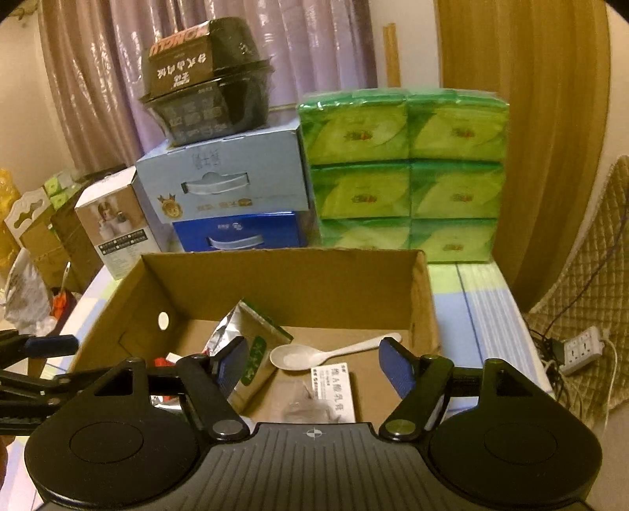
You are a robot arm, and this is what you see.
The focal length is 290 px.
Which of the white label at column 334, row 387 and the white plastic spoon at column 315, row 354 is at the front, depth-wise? The white label.
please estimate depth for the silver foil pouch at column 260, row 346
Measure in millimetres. Approx. 321 millimetres.
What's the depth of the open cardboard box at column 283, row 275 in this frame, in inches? Approx. 12.4 inches.
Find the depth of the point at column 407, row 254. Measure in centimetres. Approx. 26.8 centimetres.
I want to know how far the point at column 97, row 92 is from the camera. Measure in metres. Approx. 1.060 metres.
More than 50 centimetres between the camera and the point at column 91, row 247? Yes.
